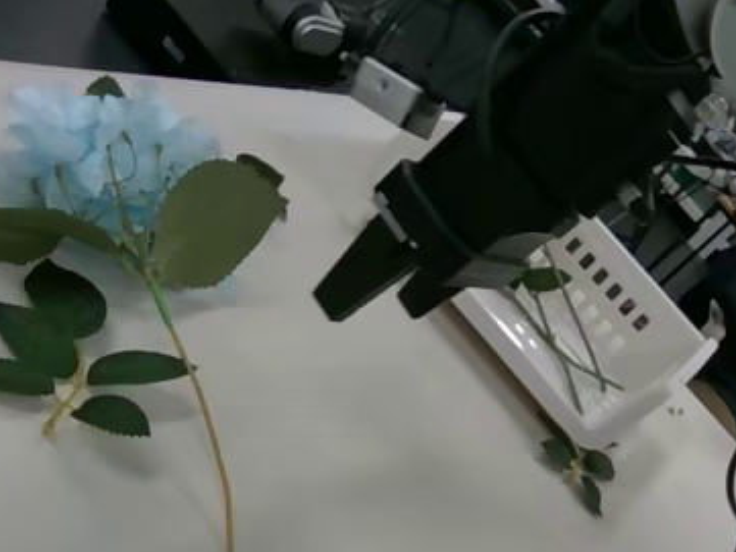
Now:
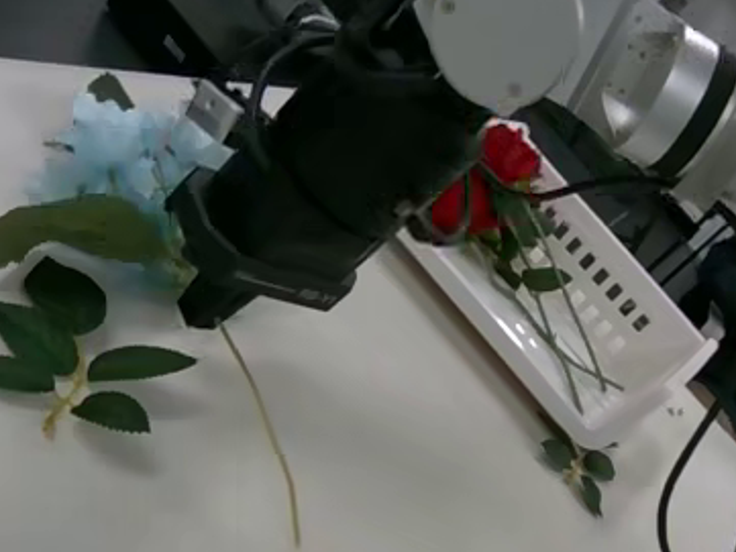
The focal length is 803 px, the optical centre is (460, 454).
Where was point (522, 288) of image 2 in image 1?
[522, 288]
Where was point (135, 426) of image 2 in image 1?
[135, 430]
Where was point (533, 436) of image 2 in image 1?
[532, 436]
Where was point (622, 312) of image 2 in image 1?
[622, 312]
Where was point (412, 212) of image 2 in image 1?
moved
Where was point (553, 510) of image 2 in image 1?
[553, 510]
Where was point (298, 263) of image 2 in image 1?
moved
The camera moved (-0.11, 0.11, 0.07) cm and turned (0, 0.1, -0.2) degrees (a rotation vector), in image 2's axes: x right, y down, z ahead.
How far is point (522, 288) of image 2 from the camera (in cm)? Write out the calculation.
In image 1: (522, 288)
Lens distortion: small
Corrected for the turn = (522, 288) rotated by (0, -0.1, 0.2) degrees = (521, 288)
Disparity in x = 521 - 522 = -1 px, too small to triangulate
Depth ≈ 92.4 cm
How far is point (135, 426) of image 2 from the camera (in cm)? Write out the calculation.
In image 1: (135, 430)
Lens distortion: small
Corrected for the turn = (135, 430) rotated by (0, -0.1, 0.2) degrees = (133, 429)
Disparity in y = 429 - 426 = 3 px, too small to triangulate
Depth ≈ 41.9 cm
